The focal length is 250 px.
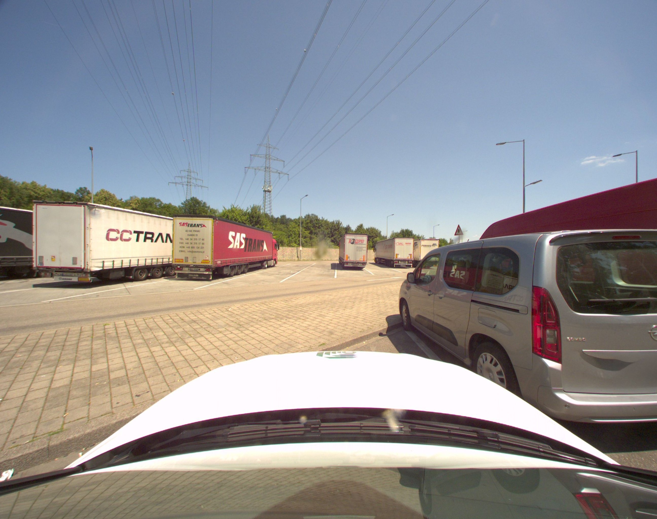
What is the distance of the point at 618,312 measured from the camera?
199 centimetres

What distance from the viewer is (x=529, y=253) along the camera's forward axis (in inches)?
86.4

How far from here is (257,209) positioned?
152 ft

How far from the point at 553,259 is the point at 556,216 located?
3465 mm

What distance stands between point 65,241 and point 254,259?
1222 cm

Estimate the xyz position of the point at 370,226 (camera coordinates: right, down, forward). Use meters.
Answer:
(11.21, -9.43, 73.72)

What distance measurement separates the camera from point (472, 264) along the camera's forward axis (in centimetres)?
298

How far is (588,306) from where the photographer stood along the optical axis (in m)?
2.03

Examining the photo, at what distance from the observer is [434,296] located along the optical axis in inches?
146

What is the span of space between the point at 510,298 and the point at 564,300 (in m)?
0.36

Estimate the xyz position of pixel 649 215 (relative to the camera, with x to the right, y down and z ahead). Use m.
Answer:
(4.02, -0.54, 3.13)

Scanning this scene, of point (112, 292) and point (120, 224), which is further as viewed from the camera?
point (120, 224)

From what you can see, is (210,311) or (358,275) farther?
(358,275)

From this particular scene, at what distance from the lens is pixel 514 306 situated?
88.1 inches

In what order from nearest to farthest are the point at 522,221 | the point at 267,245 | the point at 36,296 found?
the point at 522,221
the point at 36,296
the point at 267,245

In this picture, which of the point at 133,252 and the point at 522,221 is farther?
the point at 133,252

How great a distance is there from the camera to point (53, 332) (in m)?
4.42

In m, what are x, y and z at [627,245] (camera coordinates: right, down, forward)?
(2.56, -0.11, 2.14)

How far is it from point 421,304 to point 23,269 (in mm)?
22129

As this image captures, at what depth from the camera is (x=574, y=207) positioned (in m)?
4.20

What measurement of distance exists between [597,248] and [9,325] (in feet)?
33.7

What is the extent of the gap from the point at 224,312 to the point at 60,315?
178 inches

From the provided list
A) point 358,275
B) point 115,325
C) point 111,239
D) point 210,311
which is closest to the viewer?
point 115,325
